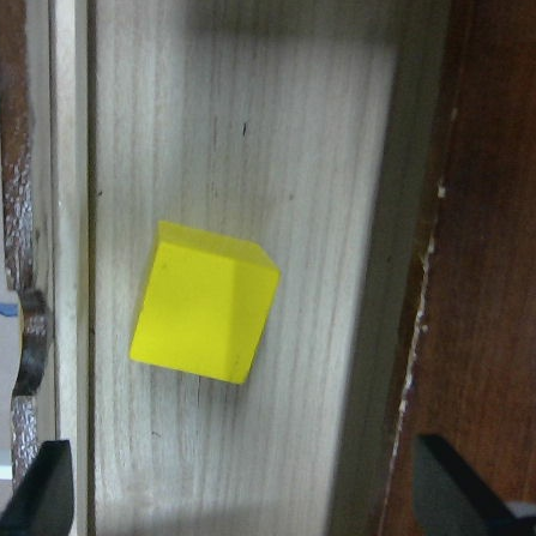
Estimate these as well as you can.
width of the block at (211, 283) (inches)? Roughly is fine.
2 inches
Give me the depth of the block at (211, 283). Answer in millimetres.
219 millimetres
